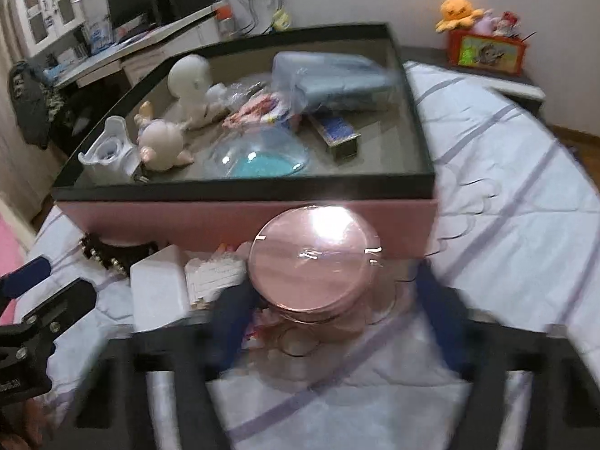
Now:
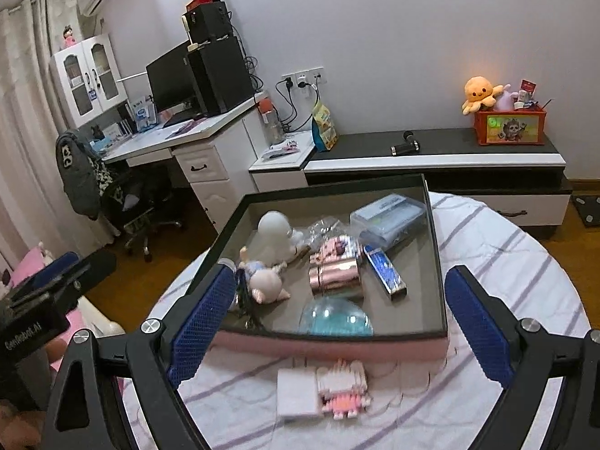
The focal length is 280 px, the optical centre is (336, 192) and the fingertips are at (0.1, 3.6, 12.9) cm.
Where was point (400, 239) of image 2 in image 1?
[354, 96]
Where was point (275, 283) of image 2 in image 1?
[172, 138]
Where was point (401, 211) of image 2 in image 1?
[355, 60]
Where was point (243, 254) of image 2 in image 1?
[142, 109]
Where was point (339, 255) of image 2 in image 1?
[264, 114]
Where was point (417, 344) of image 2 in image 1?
[377, 204]
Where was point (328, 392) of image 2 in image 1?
[202, 301]
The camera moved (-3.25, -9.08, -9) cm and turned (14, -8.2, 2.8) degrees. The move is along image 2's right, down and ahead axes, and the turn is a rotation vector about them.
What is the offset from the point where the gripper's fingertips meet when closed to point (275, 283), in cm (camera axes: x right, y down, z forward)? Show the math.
Same point in image 1: (172, 138)
Lens distortion: too large to triangulate
Depth by eye ≈ 30.3 cm
Right of the camera ≈ -7.0 cm
Down from the camera ≈ 10.3 cm
Offset = (right, down, depth) − fingertips = (-7.0, 10.3, 30.3) − (0.1, 3.6, 12.9) = (-7.1, 6.7, 17.4) cm
If I closed now, would that point be between the fingertips? no
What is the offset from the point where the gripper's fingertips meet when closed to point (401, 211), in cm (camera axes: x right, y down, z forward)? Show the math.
Same point in image 1: (355, 60)
Lens distortion: too large to triangulate
Depth by eye ≈ 34.8 cm
Right of the camera = (x − centre x) × depth ÷ focal length = (401 − 336) × 34.8 ÷ 280 = 8.1 cm
Down from the camera = (y − centre y) × depth ÷ focal length = (211 − 192) × 34.8 ÷ 280 = 2.4 cm
Offset = (right, down, depth) − fingertips = (8.1, 2.4, 34.8) − (0.1, 3.6, 12.9) = (8.0, -1.2, 21.9) cm
If I closed now, would that point be between the fingertips? no
